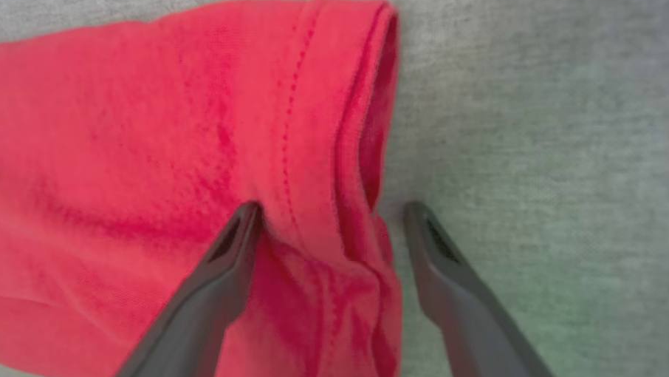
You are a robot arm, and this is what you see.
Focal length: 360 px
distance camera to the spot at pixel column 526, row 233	90 mm
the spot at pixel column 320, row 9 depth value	85 mm
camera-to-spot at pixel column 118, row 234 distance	121 mm
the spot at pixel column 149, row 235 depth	118 mm
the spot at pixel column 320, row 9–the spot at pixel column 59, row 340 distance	172 mm
